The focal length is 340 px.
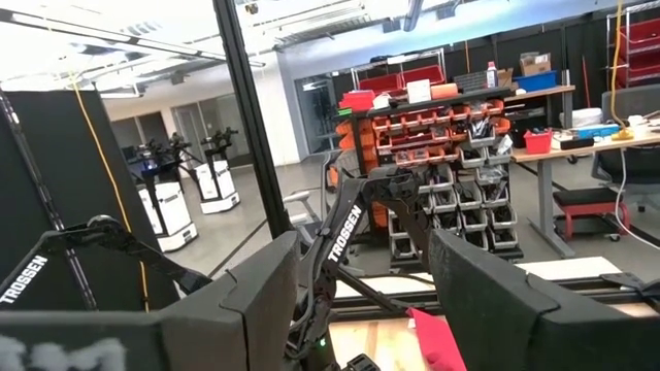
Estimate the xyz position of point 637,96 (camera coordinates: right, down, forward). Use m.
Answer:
(2.357, -0.699, 2.534)

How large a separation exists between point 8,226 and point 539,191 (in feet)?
11.22

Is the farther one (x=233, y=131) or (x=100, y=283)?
(x=233, y=131)

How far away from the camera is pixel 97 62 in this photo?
175.37 inches

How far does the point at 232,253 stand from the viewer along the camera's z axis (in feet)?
11.49

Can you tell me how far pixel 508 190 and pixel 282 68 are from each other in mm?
4174

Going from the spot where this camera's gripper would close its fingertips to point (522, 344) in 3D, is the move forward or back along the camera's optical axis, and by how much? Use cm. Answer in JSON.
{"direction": "back", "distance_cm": 4.8}

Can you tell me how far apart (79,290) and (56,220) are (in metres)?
0.45

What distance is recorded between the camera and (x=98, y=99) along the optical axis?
2.18m

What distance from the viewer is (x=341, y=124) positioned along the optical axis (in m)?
2.78

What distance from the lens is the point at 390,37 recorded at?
4.97m

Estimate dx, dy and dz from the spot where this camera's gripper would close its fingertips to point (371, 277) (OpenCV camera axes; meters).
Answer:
(0.102, 0.234, 0.817)

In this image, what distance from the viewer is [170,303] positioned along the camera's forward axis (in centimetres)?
249.2

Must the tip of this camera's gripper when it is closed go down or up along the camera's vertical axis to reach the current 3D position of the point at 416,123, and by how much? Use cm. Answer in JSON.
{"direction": "up", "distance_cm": 44.7}

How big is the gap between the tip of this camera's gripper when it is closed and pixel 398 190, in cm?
45.0

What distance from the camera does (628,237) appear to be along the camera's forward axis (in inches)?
91.87

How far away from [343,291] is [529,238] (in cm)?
228.5

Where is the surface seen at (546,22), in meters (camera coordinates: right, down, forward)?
(2.794, -2.148, 4.283)

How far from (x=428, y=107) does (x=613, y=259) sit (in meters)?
1.55

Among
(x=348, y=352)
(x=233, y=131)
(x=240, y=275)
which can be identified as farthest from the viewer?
(x=233, y=131)

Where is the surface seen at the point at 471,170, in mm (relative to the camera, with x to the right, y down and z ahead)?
(942, -111, 2225)

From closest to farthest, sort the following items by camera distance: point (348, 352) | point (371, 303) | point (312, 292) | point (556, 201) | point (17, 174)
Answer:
1. point (312, 292)
2. point (348, 352)
3. point (371, 303)
4. point (17, 174)
5. point (556, 201)

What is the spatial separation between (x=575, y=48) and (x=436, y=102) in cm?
295.8

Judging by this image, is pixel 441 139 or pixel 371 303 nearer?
pixel 371 303

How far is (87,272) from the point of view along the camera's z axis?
2036 mm

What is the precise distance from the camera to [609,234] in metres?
2.39

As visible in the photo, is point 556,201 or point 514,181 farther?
point 514,181
